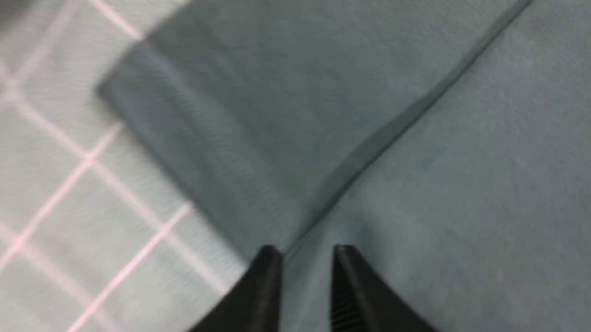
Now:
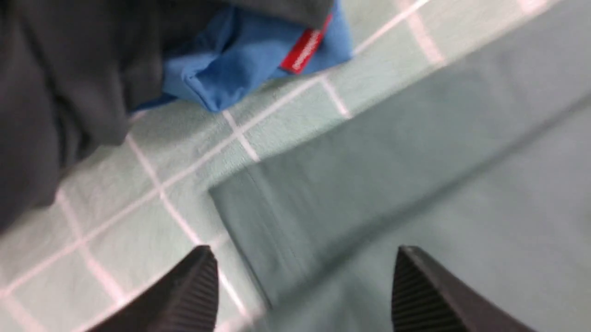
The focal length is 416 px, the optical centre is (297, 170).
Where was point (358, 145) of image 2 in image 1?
out of view
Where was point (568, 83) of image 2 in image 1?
out of view
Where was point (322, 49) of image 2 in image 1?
out of view
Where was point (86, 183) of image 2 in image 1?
out of view
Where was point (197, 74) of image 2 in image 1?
out of view
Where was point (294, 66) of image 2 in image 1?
out of view
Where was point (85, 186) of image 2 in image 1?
out of view
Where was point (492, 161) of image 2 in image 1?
out of view
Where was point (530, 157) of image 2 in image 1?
out of view
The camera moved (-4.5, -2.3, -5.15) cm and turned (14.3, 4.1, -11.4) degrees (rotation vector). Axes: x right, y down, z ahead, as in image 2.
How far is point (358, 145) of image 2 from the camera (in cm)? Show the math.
Same point in image 1: out of view, so can't triangulate
Depth by eye ≈ 19.6 cm
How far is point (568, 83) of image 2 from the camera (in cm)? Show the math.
Same point in image 1: out of view, so can't triangulate
Depth by eye ≈ 18.2 cm
